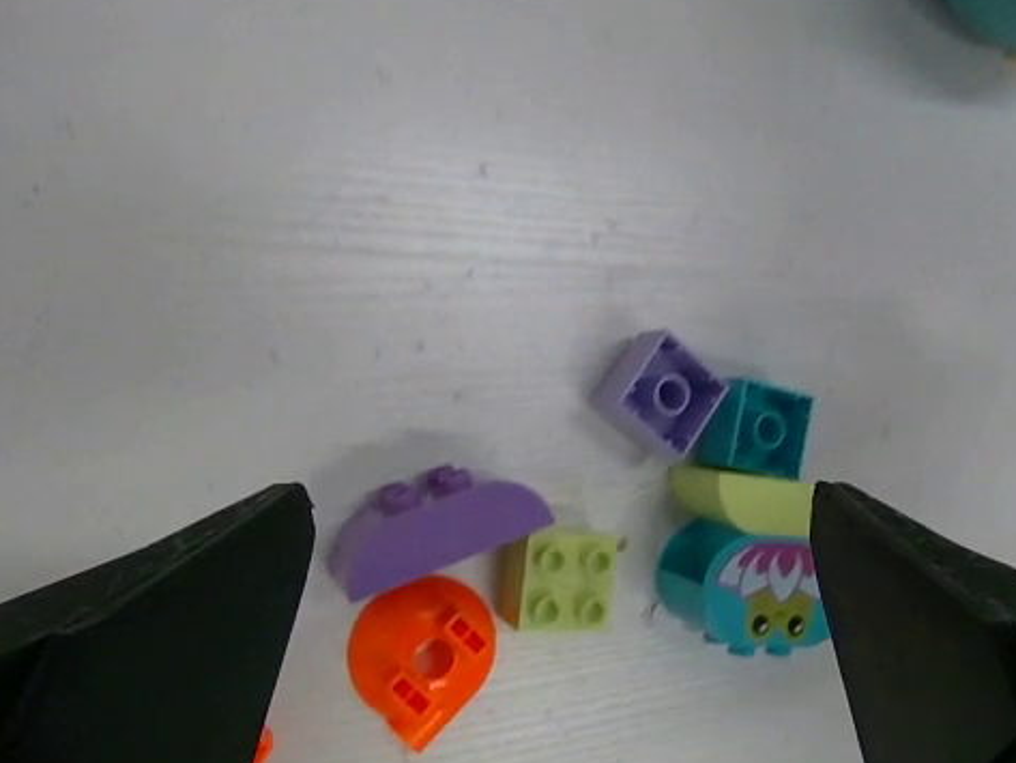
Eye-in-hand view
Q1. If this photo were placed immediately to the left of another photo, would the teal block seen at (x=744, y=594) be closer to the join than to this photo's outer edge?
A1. yes

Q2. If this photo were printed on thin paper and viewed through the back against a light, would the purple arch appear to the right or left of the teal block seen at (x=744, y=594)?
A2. right

